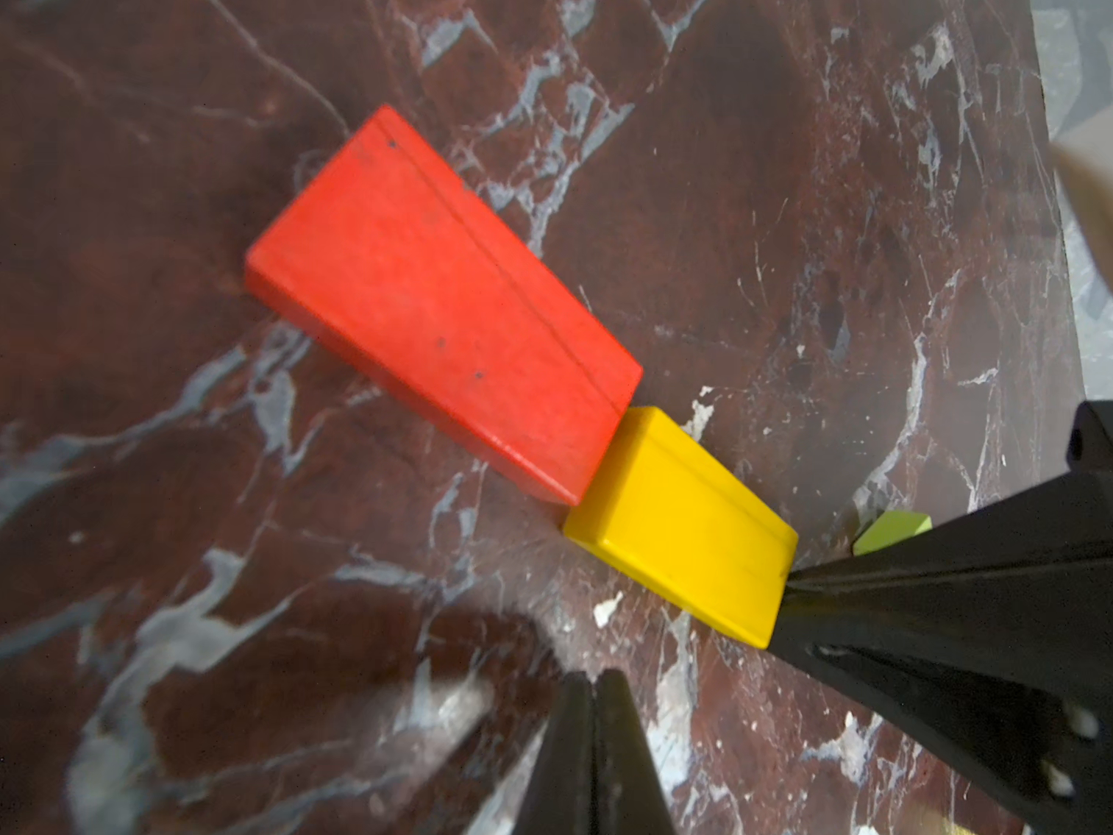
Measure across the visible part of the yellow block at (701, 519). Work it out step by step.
Real size ≈ 3.0 cm
Endpoints: (657, 592), (731, 473)
Size in the image = √((731 - 657)² + (592 - 473)²) = 140 px
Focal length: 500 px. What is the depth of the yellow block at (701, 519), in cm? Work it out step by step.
Depth = focal length × real size / size in the image = 500 × 3.0 / 140 = 10.7 cm
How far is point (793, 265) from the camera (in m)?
0.156
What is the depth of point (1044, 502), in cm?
10.4
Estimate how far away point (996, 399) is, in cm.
26.7
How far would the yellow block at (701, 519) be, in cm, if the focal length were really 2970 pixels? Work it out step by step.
Depth = focal length × real size / size in the image = 2970 × 3.0 / 140 = 63.6 cm
